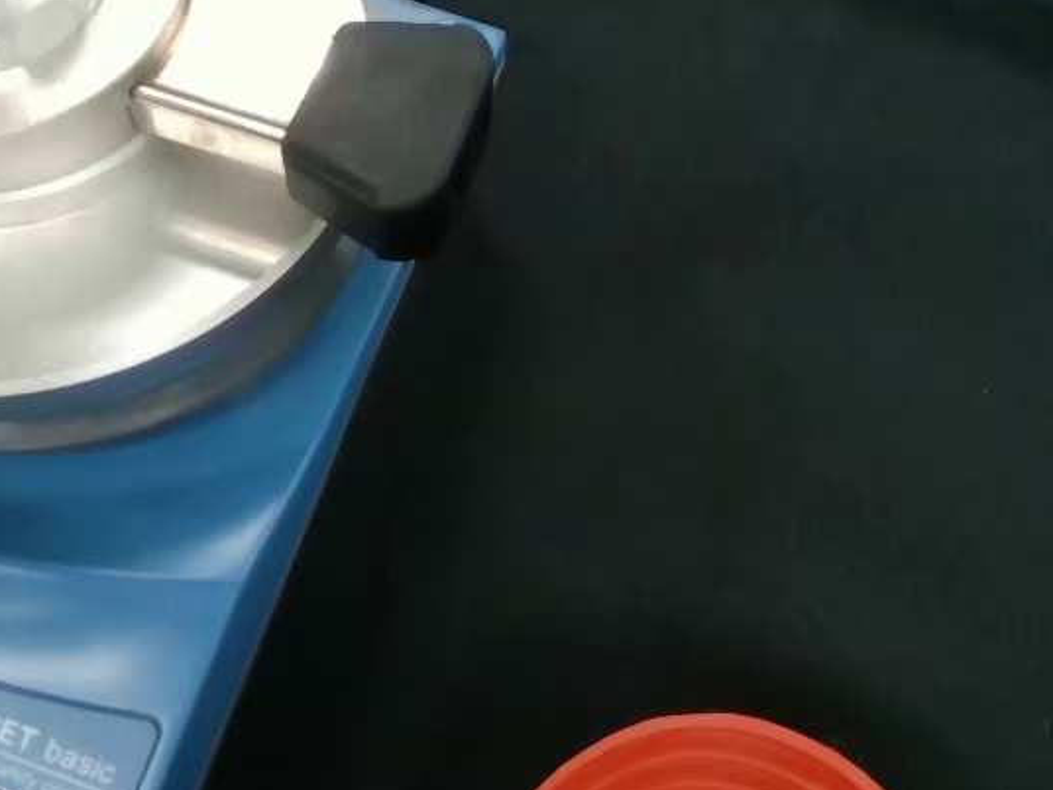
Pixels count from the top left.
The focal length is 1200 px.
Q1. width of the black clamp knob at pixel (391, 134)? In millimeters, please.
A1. 31 millimeters

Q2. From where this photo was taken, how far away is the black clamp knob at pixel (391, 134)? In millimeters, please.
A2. 202 millimeters

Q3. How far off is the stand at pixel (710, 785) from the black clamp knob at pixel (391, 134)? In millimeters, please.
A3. 142 millimeters

